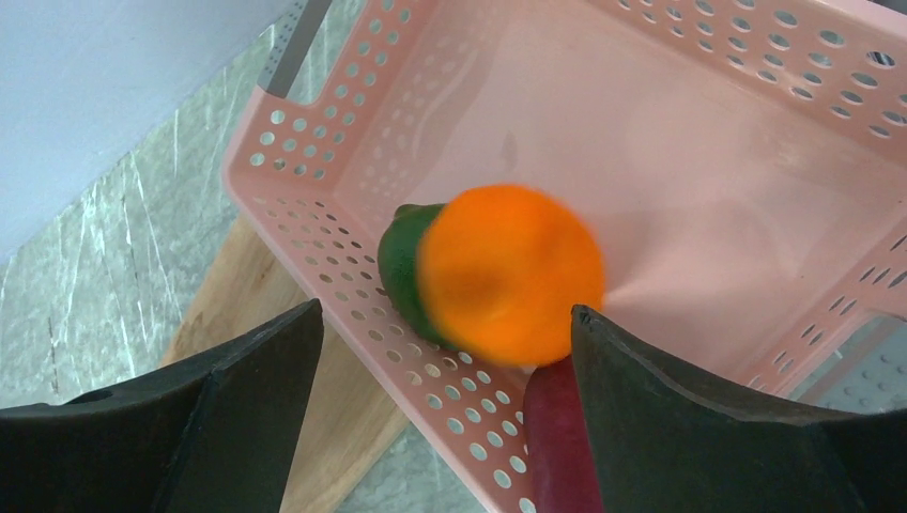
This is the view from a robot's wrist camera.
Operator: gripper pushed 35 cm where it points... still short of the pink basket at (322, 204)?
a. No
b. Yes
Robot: a
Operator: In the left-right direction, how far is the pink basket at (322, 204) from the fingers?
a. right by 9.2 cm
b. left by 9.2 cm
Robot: b
